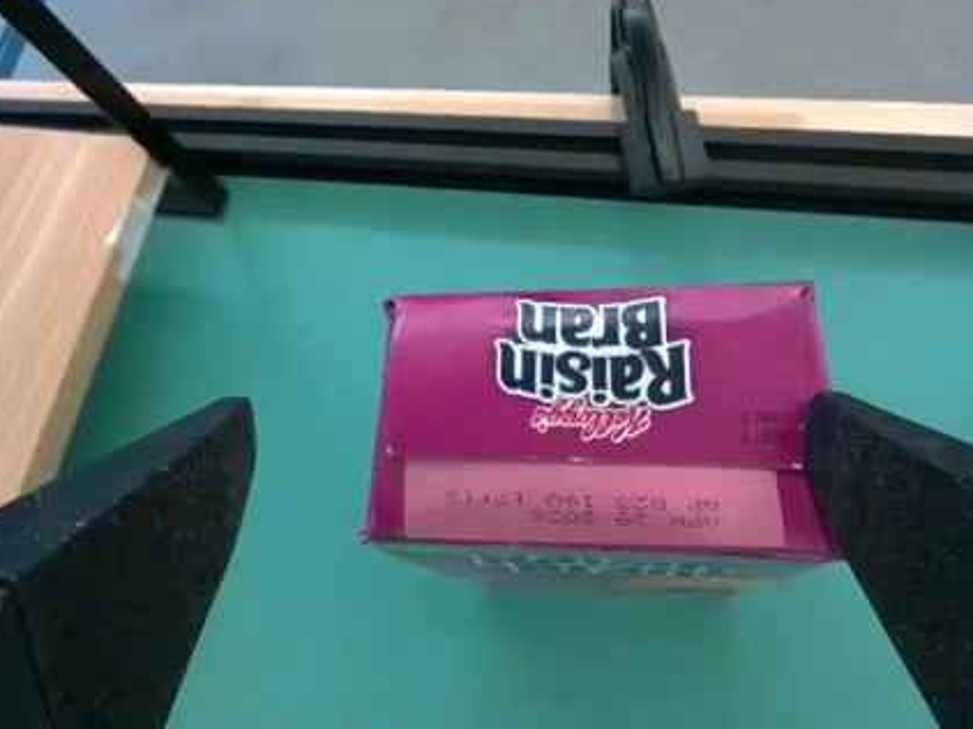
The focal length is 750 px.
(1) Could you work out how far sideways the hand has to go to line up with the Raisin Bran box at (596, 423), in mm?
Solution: Right by 5 millimeters.
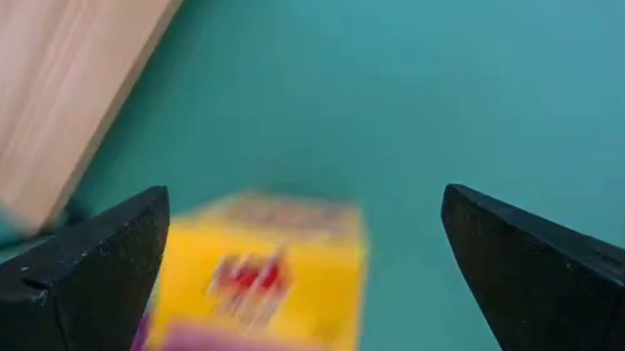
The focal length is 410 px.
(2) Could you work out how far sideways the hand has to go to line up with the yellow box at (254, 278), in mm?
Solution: Left by 18 millimeters.
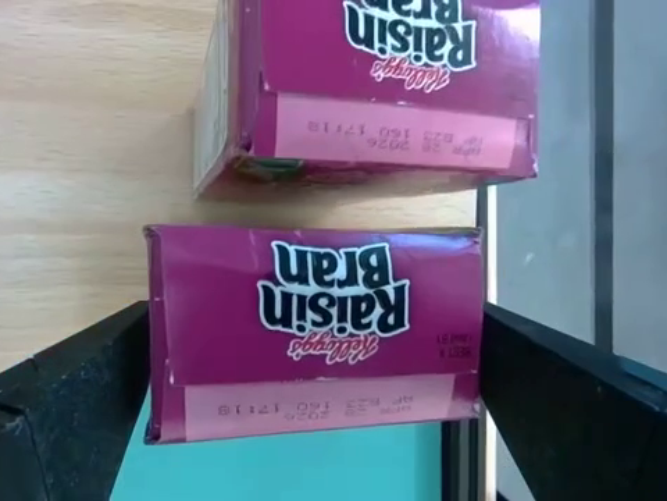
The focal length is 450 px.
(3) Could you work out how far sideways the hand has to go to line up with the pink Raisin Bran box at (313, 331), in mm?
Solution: Left by 4 millimeters.
